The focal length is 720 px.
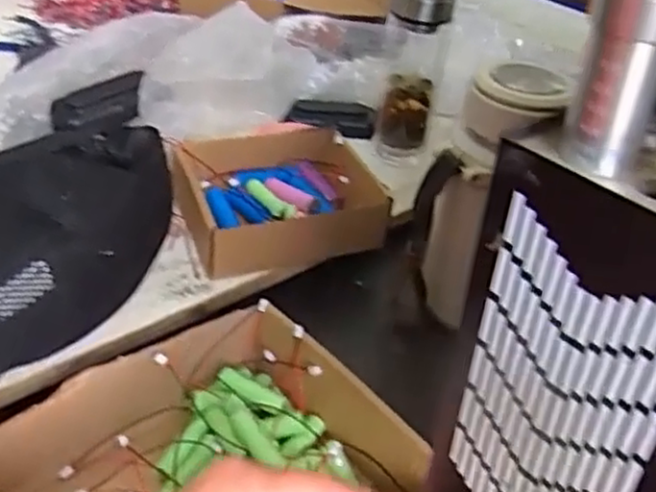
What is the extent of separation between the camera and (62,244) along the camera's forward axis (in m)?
0.509

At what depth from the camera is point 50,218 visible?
514 millimetres

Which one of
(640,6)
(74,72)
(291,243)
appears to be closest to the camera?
(640,6)

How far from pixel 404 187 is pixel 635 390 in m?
0.607

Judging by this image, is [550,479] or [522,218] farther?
[550,479]

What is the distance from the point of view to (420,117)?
777 millimetres

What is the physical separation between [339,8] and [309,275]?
1.555 ft

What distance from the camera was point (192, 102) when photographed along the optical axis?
0.685m

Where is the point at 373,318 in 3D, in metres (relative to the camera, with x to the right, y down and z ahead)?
(0.041, 0.062, 0.633)

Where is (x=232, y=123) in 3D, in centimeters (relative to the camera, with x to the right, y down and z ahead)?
(-9.9, -13.2, 76.4)

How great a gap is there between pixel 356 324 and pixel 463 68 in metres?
0.366

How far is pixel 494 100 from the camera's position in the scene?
1.667 feet

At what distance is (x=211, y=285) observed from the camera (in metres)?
0.590

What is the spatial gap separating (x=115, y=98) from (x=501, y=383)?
0.594 m

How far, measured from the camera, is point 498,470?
0.204m

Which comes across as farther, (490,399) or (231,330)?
(231,330)

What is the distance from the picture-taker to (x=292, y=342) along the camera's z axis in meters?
0.512

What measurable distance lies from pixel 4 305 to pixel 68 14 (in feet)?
2.366

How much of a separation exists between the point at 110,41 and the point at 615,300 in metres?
0.776

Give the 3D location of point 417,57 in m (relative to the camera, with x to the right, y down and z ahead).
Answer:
(0.110, -0.231, 0.852)

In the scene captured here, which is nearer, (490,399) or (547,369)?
(547,369)

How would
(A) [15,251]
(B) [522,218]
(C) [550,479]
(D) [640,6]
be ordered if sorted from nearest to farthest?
(D) [640,6] → (B) [522,218] → (C) [550,479] → (A) [15,251]

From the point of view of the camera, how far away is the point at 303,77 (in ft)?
2.580
